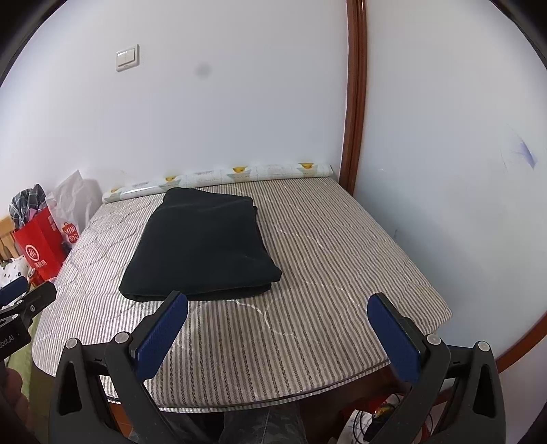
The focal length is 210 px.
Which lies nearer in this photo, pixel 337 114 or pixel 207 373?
pixel 207 373

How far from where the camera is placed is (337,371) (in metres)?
0.235

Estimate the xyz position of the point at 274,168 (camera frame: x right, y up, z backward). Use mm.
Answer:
(-12, 226, -718)

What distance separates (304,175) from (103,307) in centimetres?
71.7

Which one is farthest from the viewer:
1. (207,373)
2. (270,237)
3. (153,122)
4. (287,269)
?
(153,122)

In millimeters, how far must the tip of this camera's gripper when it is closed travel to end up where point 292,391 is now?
191

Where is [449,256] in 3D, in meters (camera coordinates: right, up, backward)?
(0.445, -0.061, -0.408)

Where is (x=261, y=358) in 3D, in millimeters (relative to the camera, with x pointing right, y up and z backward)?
(-22, -173, -254)

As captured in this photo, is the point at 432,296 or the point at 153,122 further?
the point at 153,122

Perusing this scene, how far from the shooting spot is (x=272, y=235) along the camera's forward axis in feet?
1.567

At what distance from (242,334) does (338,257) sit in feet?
0.806

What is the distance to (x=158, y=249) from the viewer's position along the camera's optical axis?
34.0 cm

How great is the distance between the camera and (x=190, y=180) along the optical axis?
0.656 metres

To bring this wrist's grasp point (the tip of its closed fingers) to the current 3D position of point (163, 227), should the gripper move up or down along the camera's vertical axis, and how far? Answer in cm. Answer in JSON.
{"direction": "up", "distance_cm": 4.8}

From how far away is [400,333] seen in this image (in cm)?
7.1

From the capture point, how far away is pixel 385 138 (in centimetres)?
58.0

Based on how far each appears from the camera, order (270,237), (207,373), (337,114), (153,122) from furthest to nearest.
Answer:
(337,114), (153,122), (270,237), (207,373)

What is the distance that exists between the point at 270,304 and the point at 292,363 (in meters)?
0.107

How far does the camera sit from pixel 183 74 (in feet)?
1.598

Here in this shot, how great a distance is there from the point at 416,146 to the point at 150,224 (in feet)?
2.324

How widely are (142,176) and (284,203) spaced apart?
0.528m

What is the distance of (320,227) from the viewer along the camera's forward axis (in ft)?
1.651

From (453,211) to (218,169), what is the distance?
0.734m

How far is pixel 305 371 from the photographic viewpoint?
0.782 feet

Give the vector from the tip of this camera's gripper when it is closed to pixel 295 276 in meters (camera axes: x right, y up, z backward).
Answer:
(0.031, -0.043, -0.249)

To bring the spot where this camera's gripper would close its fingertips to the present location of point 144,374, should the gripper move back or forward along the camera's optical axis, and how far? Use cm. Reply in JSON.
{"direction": "back", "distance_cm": 7.3}

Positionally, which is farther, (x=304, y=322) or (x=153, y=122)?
(x=153, y=122)
